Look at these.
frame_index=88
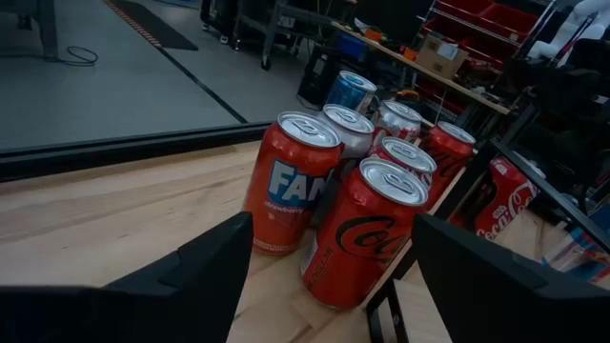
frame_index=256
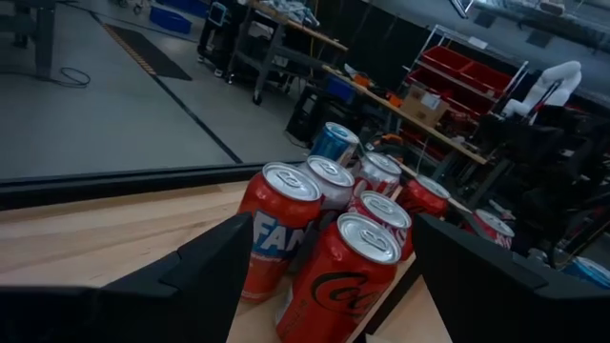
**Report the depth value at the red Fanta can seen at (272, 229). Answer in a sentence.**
Its depth is about 0.25 m.

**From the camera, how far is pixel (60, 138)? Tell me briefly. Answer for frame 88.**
Around 1.47 m.

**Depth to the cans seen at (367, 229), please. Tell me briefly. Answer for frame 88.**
Close to 0.22 m.

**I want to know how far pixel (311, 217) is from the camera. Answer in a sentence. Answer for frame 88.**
It's 0.28 m away.

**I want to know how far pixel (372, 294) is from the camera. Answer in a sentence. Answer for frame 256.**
It's 0.23 m away.

